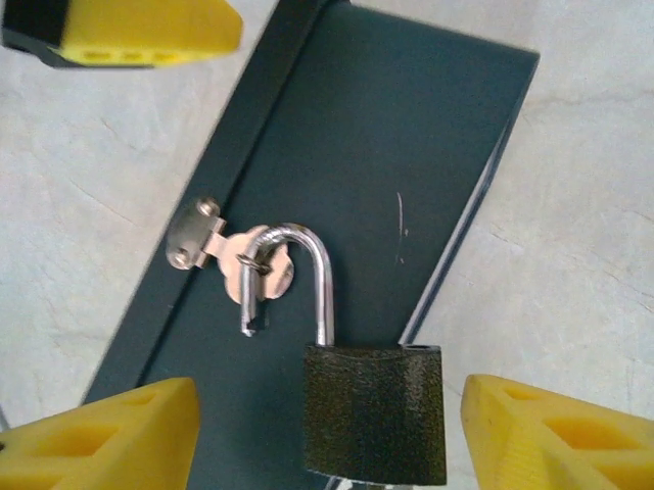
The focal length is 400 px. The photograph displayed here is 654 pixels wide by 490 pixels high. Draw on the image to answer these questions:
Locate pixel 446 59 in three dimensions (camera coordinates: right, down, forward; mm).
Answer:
(33, -50, 107)

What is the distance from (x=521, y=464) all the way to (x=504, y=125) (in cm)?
7.6

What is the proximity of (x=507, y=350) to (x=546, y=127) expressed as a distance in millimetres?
119

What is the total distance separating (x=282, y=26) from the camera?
0.119 meters

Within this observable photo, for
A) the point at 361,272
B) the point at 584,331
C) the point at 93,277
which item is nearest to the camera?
the point at 361,272

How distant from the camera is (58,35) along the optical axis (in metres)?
0.125

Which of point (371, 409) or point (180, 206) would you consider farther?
point (180, 206)

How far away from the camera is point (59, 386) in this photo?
291 millimetres

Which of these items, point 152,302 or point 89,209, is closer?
point 152,302

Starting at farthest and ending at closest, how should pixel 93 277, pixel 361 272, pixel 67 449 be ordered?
1. pixel 93 277
2. pixel 361 272
3. pixel 67 449

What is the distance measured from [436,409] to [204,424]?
0.064 metres

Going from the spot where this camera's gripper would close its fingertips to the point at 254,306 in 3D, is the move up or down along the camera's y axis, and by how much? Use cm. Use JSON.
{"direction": "up", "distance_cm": 1.9}

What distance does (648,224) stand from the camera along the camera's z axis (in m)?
0.190

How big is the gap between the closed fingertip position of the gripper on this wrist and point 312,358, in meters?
0.010

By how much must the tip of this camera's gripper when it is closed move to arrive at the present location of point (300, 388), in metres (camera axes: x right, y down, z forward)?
(-0.007, 0.002, 0.011)

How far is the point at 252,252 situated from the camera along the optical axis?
10.7 cm

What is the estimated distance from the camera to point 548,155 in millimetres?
209

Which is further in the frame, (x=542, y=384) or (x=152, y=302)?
(x=542, y=384)

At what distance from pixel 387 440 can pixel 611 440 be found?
4.0 centimetres

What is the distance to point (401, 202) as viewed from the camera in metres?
0.104

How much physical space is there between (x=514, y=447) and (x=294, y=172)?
8.2cm

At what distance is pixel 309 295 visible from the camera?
0.107m

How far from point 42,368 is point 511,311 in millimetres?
327

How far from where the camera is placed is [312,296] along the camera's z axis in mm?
106

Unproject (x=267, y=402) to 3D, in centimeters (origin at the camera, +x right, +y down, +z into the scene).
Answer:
(-1.5, 4.1, 10.6)

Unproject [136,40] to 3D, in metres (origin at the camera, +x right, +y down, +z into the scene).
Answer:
(-0.064, -0.072, 0.138)

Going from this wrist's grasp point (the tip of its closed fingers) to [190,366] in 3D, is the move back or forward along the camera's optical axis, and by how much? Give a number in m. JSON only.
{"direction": "forward", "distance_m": 0.021}
